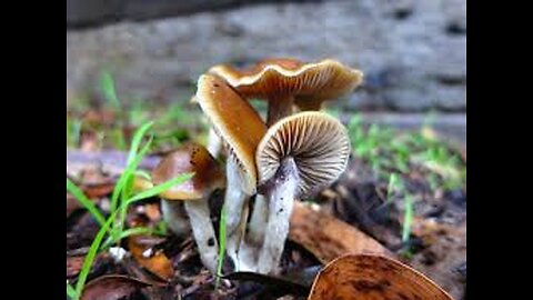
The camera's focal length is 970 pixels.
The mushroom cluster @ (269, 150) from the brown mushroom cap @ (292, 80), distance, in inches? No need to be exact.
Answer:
approximately 1 inch
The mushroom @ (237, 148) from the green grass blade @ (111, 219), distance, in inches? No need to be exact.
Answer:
approximately 2 inches
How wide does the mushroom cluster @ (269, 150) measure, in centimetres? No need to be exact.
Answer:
approximately 7 centimetres
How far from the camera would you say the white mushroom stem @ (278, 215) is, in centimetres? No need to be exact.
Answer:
approximately 33 centimetres
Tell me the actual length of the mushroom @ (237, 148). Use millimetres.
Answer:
approximately 61 millimetres
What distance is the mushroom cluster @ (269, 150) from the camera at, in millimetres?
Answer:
approximately 314 millimetres
